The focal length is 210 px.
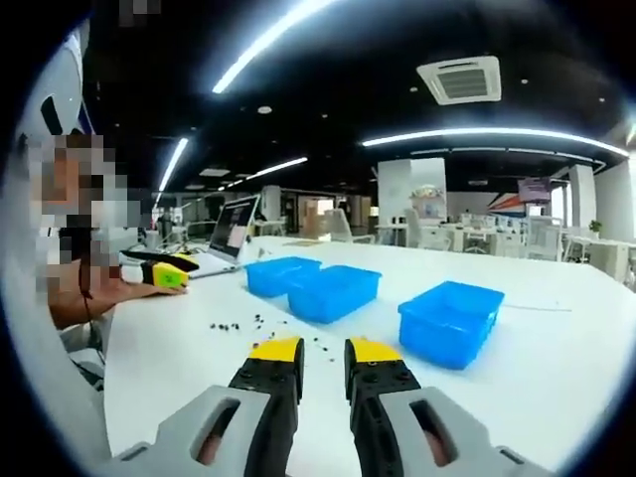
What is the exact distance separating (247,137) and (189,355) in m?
4.305

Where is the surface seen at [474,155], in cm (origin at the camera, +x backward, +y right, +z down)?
(-383.6, 364.4, -204.9)

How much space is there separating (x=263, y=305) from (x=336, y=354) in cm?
20.4

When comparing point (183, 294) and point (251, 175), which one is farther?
point (251, 175)

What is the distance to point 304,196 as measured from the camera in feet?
15.892

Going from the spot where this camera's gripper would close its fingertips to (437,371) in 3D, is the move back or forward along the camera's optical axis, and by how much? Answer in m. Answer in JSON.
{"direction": "forward", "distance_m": 0.053}

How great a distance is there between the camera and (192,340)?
0.782 ft

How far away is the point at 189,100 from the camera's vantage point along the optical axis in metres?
2.051

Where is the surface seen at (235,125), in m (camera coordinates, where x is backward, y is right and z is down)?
(-3.098, -1.602, -2.038)

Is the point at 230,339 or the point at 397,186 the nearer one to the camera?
the point at 230,339

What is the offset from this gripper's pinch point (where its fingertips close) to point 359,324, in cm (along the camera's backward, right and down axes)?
(-19.0, 4.5, 8.2)

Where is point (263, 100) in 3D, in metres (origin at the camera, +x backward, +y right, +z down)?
(-2.492, -0.893, -2.038)

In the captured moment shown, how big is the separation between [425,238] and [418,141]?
107.54 inches

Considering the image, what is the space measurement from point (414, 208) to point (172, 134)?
497.1cm

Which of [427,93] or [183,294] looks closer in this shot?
[183,294]

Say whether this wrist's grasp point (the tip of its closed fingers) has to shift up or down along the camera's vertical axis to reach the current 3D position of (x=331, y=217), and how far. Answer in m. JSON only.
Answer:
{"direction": "up", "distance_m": 0.328}

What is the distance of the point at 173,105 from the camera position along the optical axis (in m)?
2.030

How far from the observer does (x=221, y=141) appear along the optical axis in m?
3.576

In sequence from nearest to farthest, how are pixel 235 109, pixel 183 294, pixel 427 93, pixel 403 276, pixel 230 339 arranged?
pixel 230 339 < pixel 183 294 < pixel 403 276 < pixel 427 93 < pixel 235 109

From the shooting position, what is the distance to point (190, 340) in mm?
237

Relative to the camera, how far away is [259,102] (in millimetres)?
2532

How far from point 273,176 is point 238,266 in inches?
177.09

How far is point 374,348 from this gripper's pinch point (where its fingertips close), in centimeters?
3.7

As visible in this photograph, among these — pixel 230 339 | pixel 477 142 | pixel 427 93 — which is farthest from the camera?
pixel 477 142

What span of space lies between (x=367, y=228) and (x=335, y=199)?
3.506 feet

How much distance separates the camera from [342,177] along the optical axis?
497.4 centimetres

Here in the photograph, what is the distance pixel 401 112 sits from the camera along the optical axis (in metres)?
2.700
